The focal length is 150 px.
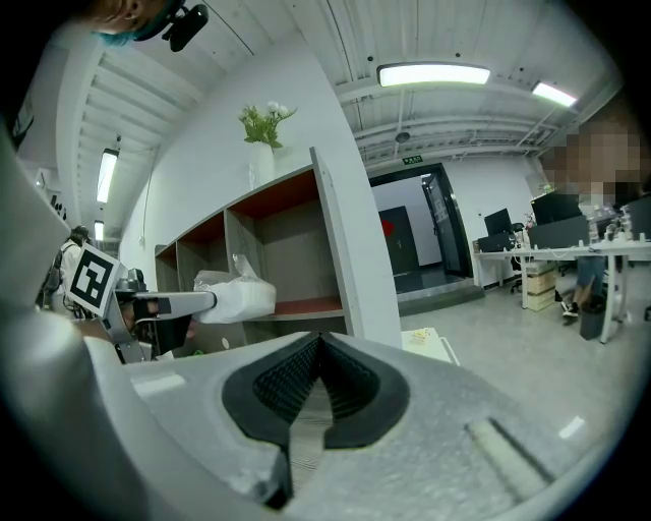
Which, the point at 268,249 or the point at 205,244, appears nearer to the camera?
the point at 268,249

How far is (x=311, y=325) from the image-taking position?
1.333 ft

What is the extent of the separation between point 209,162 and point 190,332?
0.790 meters

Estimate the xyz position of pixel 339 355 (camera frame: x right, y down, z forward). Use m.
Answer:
(0.009, 0.058, 0.082)

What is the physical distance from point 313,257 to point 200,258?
18.47 inches

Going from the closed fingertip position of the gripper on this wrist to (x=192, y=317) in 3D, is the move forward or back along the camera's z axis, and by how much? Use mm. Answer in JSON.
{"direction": "forward", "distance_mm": 59}

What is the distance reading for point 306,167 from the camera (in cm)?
26.8

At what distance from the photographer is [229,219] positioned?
1.120 ft

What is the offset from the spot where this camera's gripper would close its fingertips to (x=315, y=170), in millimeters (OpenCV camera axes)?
(-9, -217, 157)

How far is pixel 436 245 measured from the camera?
319.3 centimetres

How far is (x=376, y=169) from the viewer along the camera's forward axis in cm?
263.3

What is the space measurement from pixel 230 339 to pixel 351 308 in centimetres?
53.9

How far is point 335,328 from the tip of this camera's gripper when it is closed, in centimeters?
30.9

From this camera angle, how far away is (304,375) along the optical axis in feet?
0.277

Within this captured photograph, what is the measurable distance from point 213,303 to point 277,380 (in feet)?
0.563

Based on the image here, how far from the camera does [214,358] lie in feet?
0.198

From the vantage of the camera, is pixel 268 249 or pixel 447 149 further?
pixel 447 149

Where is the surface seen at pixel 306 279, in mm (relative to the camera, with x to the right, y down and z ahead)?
(-48, 57, 409)

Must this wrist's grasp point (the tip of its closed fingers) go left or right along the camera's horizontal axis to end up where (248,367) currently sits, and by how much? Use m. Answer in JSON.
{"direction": "left", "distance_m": 0.028}

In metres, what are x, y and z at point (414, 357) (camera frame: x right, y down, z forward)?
(0.048, 0.053, 0.066)

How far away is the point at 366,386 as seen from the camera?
2.37 inches

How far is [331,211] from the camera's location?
0.268m

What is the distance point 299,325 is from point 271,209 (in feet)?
1.103

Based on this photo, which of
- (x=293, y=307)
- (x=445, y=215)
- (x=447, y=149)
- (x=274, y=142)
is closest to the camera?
(x=293, y=307)

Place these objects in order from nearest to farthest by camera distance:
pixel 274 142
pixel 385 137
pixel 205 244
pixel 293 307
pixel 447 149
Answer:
pixel 293 307
pixel 274 142
pixel 205 244
pixel 385 137
pixel 447 149

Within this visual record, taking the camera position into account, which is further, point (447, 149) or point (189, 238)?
point (447, 149)

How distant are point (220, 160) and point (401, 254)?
12.847 feet
